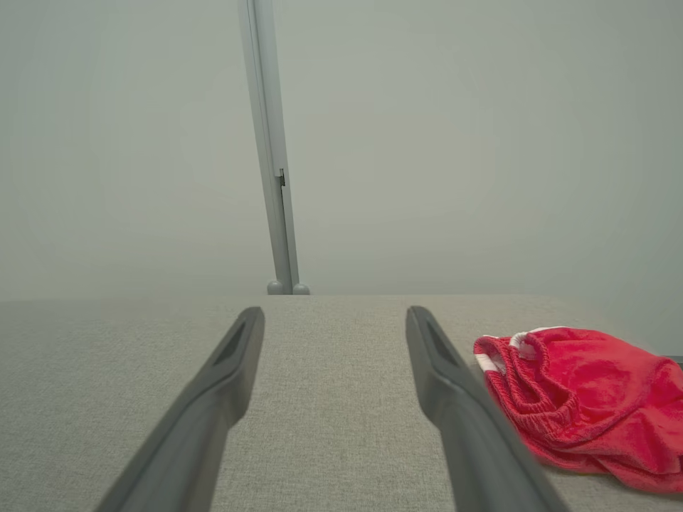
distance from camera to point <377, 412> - 11.3 inches
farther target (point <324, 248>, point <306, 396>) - point <324, 248>
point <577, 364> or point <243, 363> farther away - point <577, 364>
